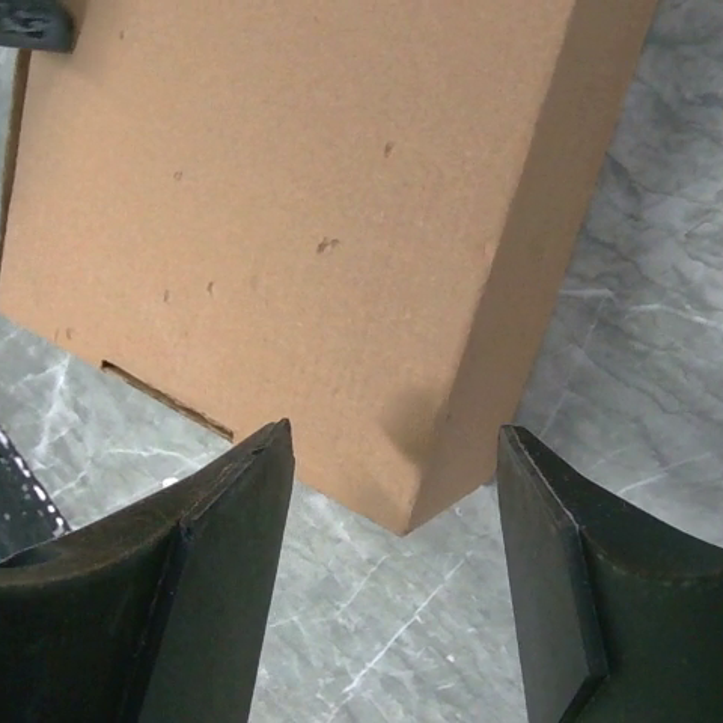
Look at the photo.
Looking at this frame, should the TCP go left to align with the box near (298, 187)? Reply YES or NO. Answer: YES
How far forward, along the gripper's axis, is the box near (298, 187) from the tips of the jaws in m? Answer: About 0.066 m.
